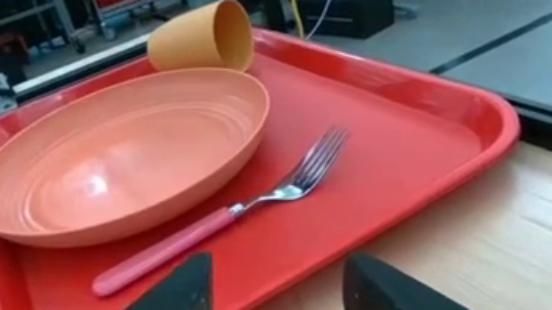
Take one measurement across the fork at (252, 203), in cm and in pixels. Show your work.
Real span ≈ 18.6 cm
Opposite edges: (109, 295), (341, 147)
Span in the image = sqrt((341 - 109)^2 + (295 - 147)^2) = 275 px
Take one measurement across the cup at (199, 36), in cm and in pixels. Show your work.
Real span ≈ 5.8 cm
Opposite edges: (199, 8), (199, 66)
Span in the image = 66 - 8 = 58 px
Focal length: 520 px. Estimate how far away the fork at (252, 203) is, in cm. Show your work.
Distance from the camera = focal length * real span / span in the image = 520 * 18.6 / 275 = 35.2 cm
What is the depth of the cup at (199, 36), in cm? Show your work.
Distance from the camera = focal length * real span / span in the image = 520 * 5.8 / 58 = 52.0 cm
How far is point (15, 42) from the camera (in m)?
3.730
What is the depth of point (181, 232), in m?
0.328
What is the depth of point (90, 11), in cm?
392.8
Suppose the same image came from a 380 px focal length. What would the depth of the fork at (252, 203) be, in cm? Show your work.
Distance from the camera = focal length * real span / span in the image = 380 * 18.6 / 275 = 25.7 cm
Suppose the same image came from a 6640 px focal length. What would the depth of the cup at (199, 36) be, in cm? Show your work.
Distance from the camera = focal length * real span / span in the image = 6640 * 5.8 / 58 = 664.0 cm
